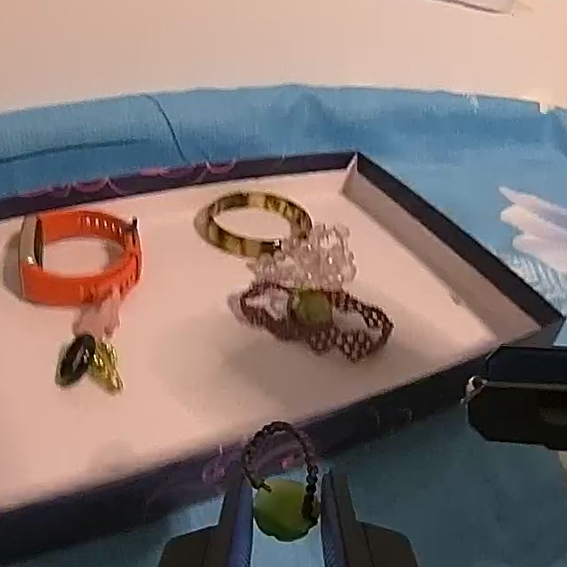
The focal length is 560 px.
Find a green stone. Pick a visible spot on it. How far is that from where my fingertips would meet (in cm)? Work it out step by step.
Where the fingertips would meet: pixel (280, 491), depth: about 13.1 cm
Green stone: pixel (279, 515), depth: about 12.5 cm
Forward = object depth - fingertip depth = 12.5 - 13.1 = -0.6 cm
Right of the fingertips: about 0.0 cm
Down from the fingertips: about 0.5 cm
Distance = sqrt(forward^2 + right^2 + down^2) = sqrt((-0.6)^2 + 0.0^2 + 0.5^2) = 0.8 cm
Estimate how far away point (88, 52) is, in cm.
31.9
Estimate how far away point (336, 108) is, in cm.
41.8
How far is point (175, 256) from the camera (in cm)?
28.6
